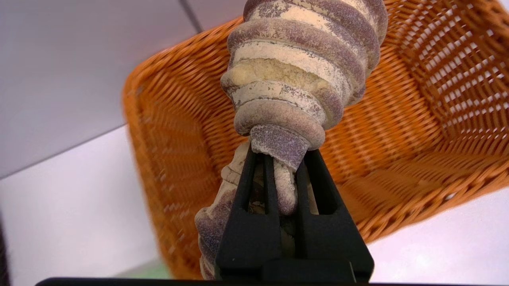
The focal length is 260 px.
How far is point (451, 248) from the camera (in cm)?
23.7
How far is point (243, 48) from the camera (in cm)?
10.1
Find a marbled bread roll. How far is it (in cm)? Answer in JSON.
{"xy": [304, 44], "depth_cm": 9.2}
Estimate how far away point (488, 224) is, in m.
0.237
